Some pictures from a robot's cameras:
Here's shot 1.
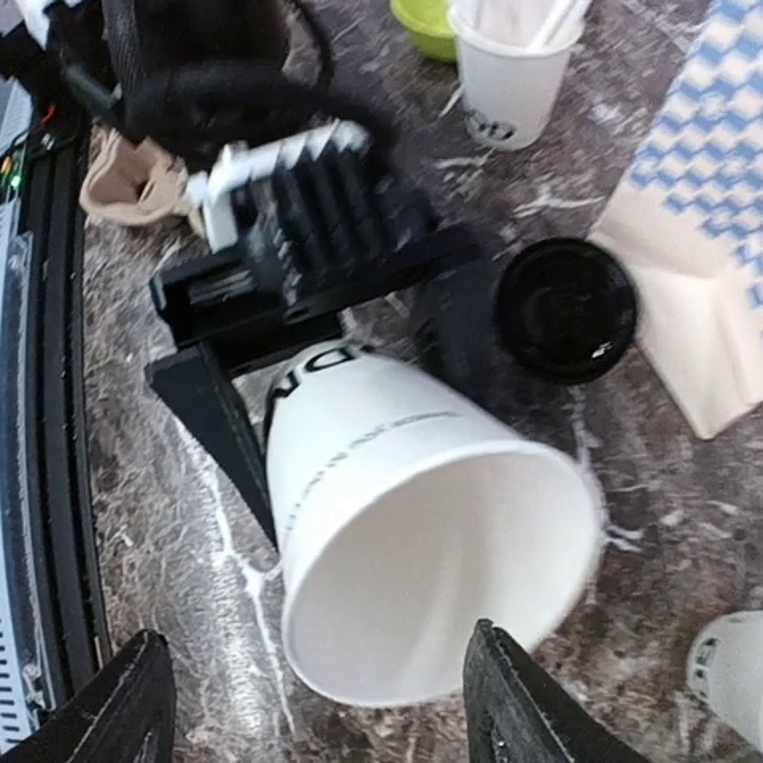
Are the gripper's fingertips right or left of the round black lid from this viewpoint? left
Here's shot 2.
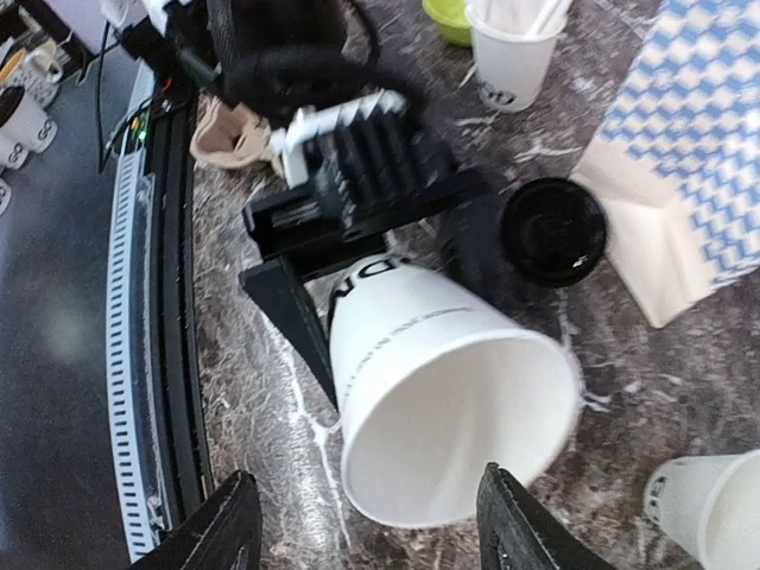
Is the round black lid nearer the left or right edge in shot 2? right
